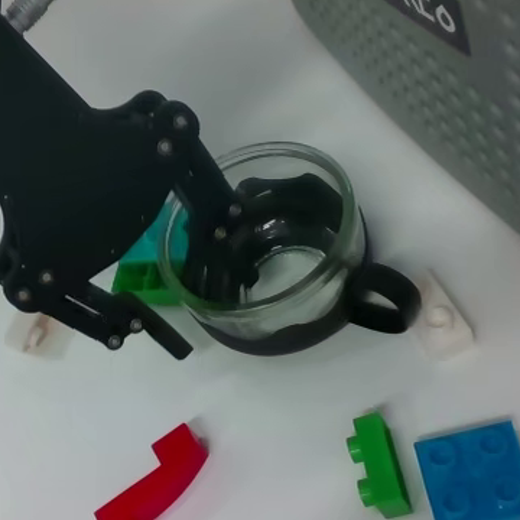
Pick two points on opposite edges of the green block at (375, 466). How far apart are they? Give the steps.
Real size ≈ 3.4 cm
Endpoints: (362, 417), (389, 517)
Size in the image = sqrt((389 - 362)^2 + (517 - 417)^2) = 104 px
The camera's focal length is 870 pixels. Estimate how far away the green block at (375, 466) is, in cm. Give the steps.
Depth = focal length * real size / size in the image = 870 * 3.4 / 104 = 28.4 cm
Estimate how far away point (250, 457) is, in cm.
32.9
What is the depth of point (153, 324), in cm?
31.6
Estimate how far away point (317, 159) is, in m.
0.337
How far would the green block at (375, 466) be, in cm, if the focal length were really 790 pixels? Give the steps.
Depth = focal length * real size / size in the image = 790 * 3.4 / 104 = 25.8 cm
